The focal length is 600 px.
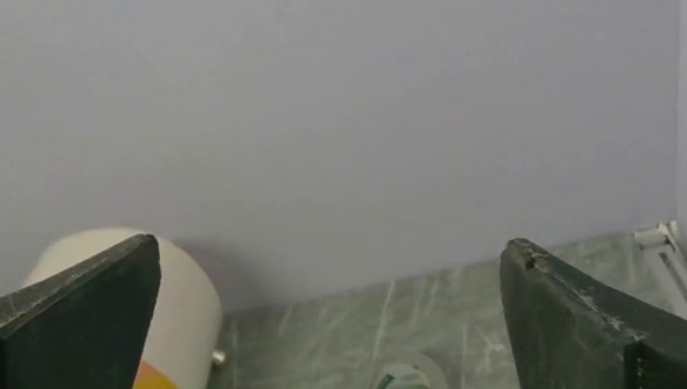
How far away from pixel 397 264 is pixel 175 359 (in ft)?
1.086

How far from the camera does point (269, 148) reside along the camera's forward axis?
2.392ft

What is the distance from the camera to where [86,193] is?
77.9cm

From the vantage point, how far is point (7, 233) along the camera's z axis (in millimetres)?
825

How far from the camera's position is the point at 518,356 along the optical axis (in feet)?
0.439

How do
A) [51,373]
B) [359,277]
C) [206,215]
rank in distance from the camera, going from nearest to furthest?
[51,373]
[206,215]
[359,277]

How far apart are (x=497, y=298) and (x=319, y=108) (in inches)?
13.21

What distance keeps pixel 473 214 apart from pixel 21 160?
578mm

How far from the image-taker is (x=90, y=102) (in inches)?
27.37

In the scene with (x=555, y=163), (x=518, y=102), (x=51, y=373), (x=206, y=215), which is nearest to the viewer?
(x=51, y=373)

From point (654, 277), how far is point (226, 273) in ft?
1.846

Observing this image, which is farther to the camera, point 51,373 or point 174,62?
point 174,62

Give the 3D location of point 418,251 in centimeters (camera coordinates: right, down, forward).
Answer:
(10.4, 7.8, 82.8)

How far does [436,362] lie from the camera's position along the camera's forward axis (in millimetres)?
731

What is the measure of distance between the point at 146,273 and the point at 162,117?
0.598 m

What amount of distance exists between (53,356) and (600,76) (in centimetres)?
67.3

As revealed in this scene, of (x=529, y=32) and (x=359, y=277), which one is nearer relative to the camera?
(x=529, y=32)

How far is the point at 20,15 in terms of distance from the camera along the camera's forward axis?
631mm

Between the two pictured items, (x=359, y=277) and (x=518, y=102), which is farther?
(x=359, y=277)

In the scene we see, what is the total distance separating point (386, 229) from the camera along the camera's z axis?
2.635ft

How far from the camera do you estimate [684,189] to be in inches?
28.48

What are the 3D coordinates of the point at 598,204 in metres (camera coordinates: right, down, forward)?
(0.331, 0.013, 0.773)

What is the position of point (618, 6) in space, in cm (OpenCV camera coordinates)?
(28.7, -19.6, 61.0)
